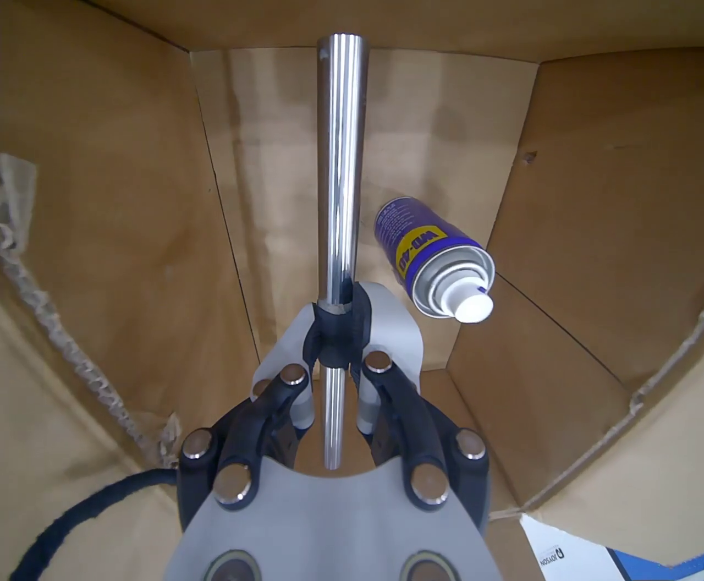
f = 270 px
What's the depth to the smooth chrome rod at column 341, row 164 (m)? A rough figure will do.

around 0.10 metres

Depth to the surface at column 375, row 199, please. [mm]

around 204 millimetres

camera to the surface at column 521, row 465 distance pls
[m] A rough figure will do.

around 0.20 metres

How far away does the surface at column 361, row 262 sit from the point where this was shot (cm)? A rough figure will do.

around 23 centimetres

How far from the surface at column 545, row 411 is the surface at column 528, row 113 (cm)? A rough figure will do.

around 21 centimetres

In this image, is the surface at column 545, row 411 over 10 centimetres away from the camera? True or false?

true

